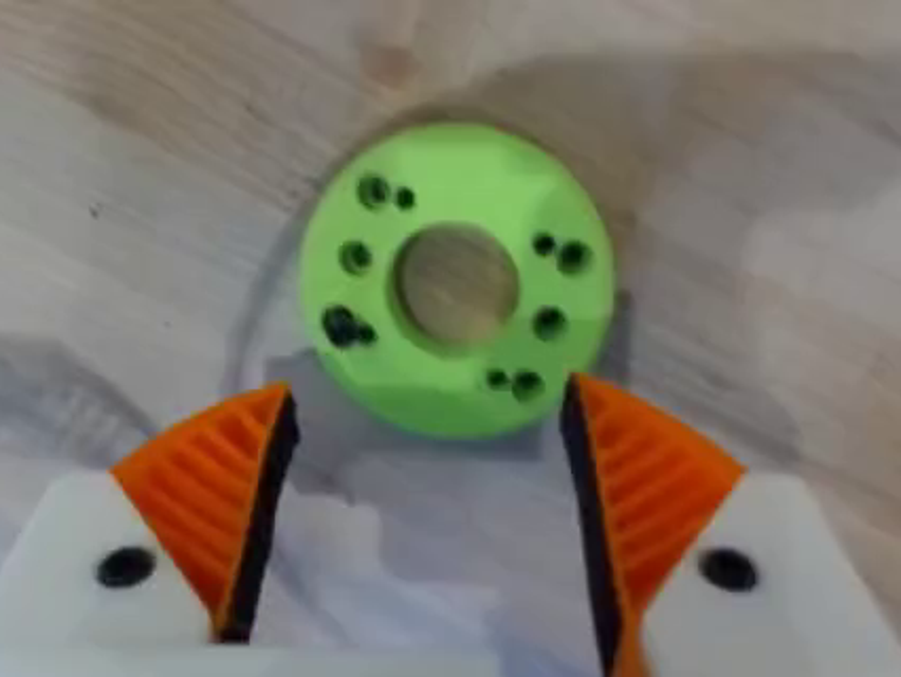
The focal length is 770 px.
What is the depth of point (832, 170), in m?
0.214
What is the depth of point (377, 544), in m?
0.263
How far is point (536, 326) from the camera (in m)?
0.220
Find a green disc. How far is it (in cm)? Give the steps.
Pixel: (462, 176)
Edge pixels: (301, 280), (614, 280)
Span in pixels = 614 - 301 = 313 px
Actual span ~ 8.8 cm
Depth = focal length * actual span / span in pixels = 770 * 8.8 / 313 = 21.6 cm
